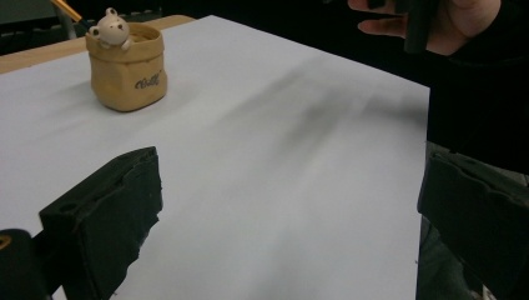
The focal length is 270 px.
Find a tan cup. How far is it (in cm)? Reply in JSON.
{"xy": [129, 76], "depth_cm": 29.0}
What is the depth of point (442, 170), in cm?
7.9
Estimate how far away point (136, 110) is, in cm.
32.1
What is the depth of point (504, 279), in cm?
6.3
